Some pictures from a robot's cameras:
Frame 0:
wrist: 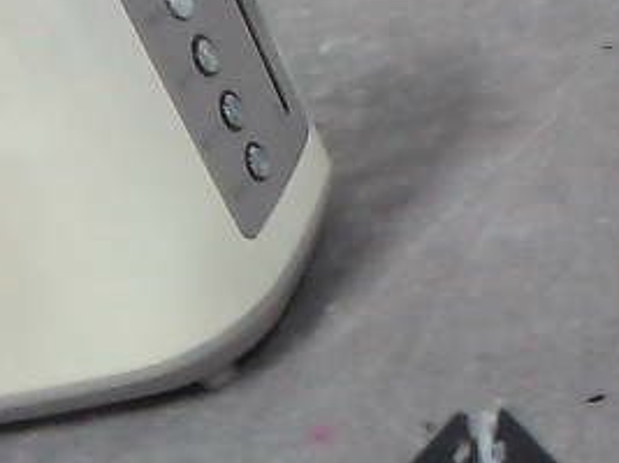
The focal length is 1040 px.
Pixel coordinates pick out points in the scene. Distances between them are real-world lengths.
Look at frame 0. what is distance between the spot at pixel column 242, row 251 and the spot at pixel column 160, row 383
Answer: Close to 5.3cm.
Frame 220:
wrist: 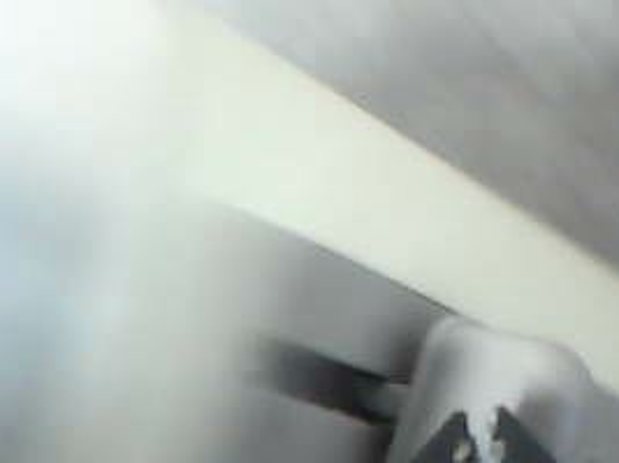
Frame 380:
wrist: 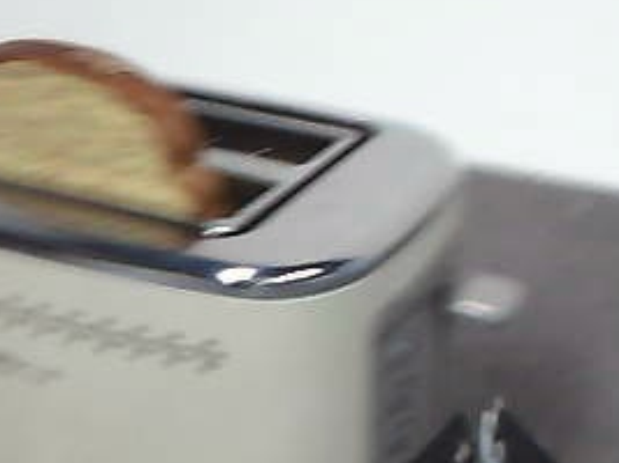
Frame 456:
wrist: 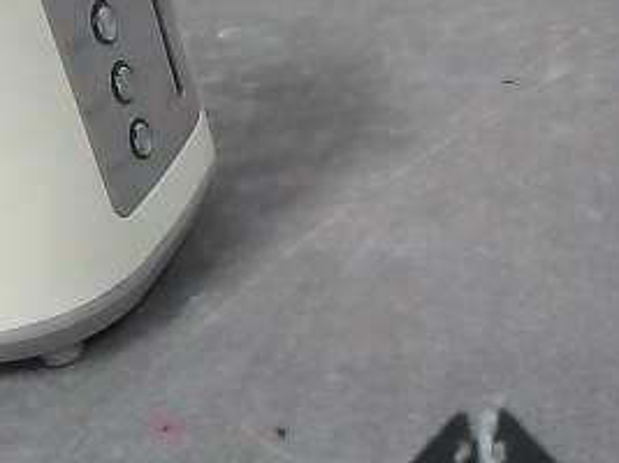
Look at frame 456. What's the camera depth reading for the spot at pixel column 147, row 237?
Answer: 37.6cm, roughly.
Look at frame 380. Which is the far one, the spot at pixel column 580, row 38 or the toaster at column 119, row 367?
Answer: The spot at pixel column 580, row 38, it's more distant.
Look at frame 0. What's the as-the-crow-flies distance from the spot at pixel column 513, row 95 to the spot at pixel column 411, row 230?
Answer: Just about 10.7cm.
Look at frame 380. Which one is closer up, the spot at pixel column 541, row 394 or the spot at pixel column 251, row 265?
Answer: The spot at pixel column 251, row 265, I think.
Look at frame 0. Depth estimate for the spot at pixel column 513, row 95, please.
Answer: It's about 48.7cm away.
